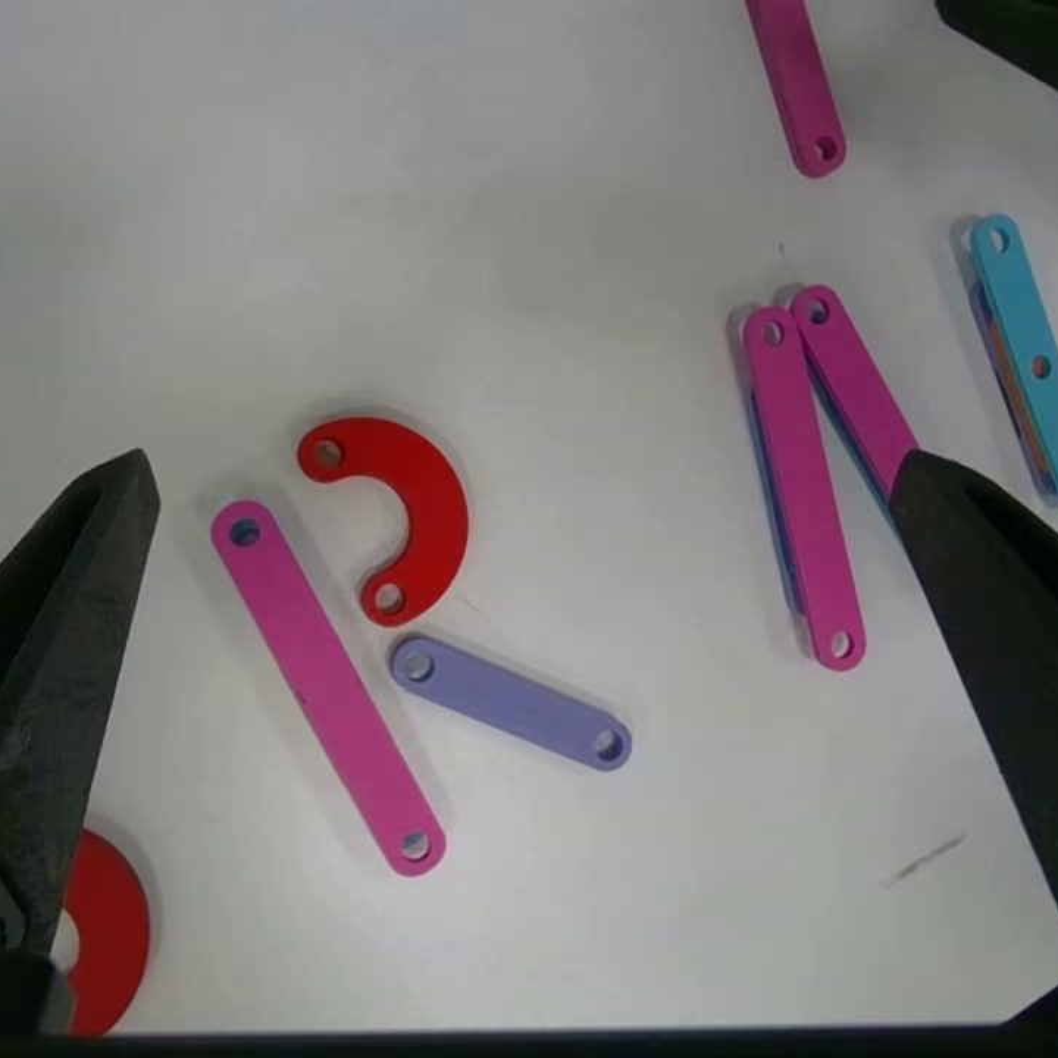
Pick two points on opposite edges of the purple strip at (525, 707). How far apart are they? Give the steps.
True size ≈ 9.0 cm
Endpoints: (389, 651), (629, 751)
Size in the image = √((629 − 389)² + (751 − 651)²) = 260 px
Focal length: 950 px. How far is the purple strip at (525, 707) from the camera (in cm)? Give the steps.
Distance from the camera = focal length × true size / size in the image = 950 × 9.0 / 260 = 32.9 cm
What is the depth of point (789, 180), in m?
0.343
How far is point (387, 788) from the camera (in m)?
0.298
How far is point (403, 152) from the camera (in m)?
0.313
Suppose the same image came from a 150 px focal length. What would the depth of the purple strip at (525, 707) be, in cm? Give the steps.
Distance from the camera = focal length × true size / size in the image = 150 × 9.0 / 260 = 5.2 cm
